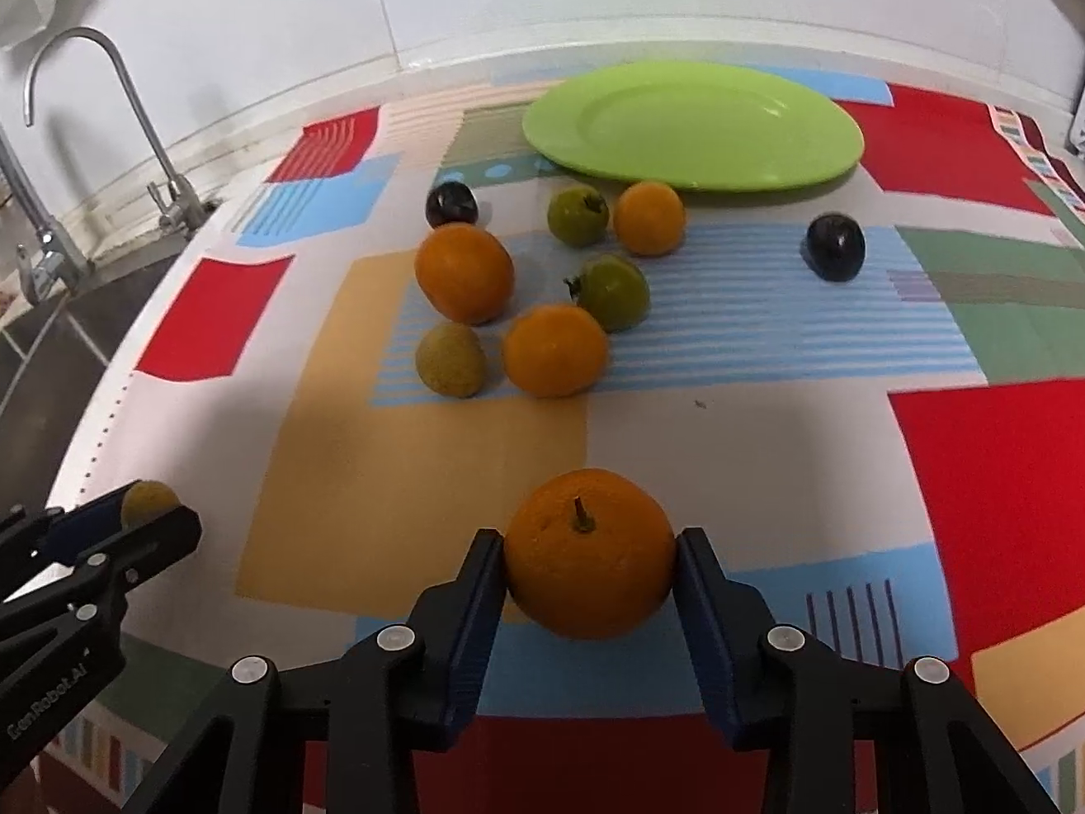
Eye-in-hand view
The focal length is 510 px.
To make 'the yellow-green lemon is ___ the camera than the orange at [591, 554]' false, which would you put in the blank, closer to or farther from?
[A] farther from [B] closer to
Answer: B
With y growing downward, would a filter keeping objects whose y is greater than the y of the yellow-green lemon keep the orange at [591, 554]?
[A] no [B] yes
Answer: B
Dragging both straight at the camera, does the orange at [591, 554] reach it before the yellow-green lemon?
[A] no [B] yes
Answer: B
